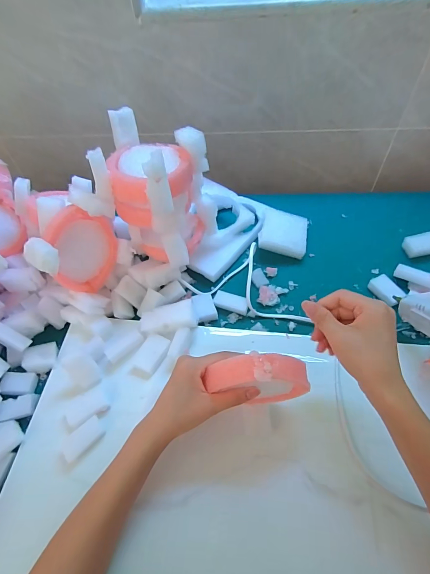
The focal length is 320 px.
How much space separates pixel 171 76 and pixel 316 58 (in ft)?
0.791

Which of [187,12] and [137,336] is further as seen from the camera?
[187,12]

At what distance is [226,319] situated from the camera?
45.3 cm

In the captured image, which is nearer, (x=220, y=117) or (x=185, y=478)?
(x=185, y=478)

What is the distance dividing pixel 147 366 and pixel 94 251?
0.169 m

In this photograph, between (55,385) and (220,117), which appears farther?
(220,117)

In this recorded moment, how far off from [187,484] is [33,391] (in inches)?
9.06

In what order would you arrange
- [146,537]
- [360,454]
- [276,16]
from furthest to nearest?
[276,16]
[360,454]
[146,537]

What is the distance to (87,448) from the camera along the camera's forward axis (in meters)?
0.350

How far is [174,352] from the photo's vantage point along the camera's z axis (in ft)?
1.322

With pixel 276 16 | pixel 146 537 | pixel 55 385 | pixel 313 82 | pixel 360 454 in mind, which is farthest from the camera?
pixel 313 82

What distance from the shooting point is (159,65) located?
56.4 cm

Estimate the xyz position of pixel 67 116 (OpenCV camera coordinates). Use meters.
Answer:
(-0.278, -0.317, 0.633)

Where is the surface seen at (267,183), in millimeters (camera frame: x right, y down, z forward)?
(118, -226, 730)

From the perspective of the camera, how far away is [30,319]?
42.9 cm

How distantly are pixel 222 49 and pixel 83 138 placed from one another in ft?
1.052

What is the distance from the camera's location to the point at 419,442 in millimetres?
253

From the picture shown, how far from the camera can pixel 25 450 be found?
1.170 ft

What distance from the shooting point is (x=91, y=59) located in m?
0.559

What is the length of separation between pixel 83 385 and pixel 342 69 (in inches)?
24.99

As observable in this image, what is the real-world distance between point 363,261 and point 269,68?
35.8 centimetres

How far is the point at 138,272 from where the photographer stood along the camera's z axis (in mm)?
453

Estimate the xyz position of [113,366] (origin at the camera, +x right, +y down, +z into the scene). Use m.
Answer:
(-0.129, 0.102, 0.404)
